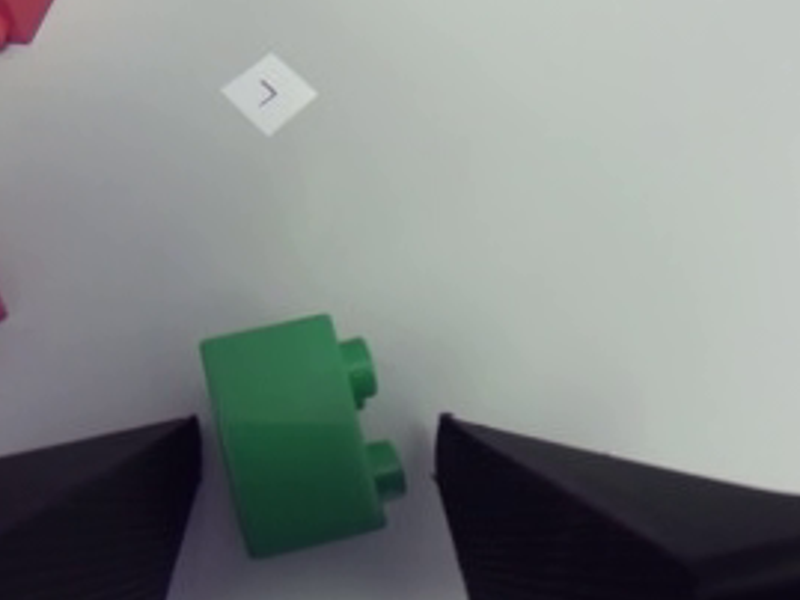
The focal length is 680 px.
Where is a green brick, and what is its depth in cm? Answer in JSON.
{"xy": [289, 447], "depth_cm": 8.9}
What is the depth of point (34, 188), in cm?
13.4
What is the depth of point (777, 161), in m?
0.147
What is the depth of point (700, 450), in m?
0.122
